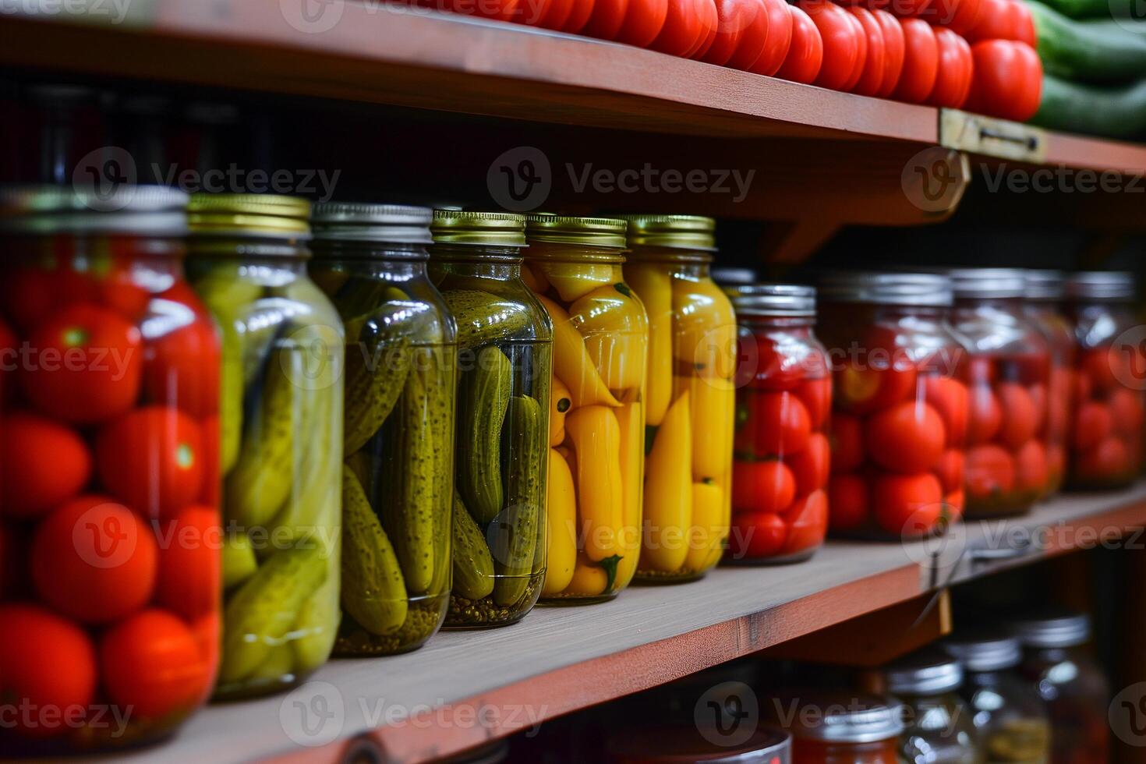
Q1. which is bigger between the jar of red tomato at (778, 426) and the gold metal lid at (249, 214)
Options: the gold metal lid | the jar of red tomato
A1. the jar of red tomato

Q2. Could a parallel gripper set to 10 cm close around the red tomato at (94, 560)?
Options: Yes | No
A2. Yes

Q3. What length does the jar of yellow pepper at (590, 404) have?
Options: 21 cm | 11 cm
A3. 21 cm

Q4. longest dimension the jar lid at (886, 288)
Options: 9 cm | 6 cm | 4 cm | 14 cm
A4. 9 cm

